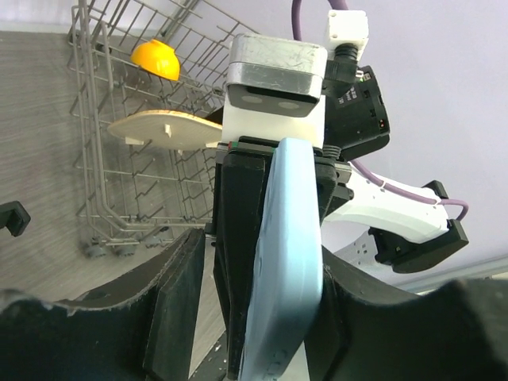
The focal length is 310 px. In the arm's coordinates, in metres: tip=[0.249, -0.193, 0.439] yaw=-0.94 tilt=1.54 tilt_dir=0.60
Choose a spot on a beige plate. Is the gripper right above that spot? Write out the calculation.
Beige plate: pixel (171, 130)
Spot straight below the gripper: (30, 355)
Error right in the picture ≈ 0.047 m
Error up in the picture ≈ 0.306 m
Picture right, in the arm's axes = (cos(yaw), sin(yaw)) = (cos(-0.94), sin(-0.94)) = (0.590, -0.808)
Picture up, in the arm's axes = (-sin(yaw), cos(yaw)) = (0.808, 0.590)
Move = error right × picture right + error up × picture up = 0.047 × (0.590, -0.808) + 0.306 × (0.808, 0.590) = (0.275, 0.143) m
New position = tip + move = (0.249, -0.193) + (0.275, 0.143) = (0.524, -0.050) m
Distance to move = √(0.275² + 0.143²) = 0.310 m
Lined up (within 0.02 m)? 0.310 ≥ 0.02, so no
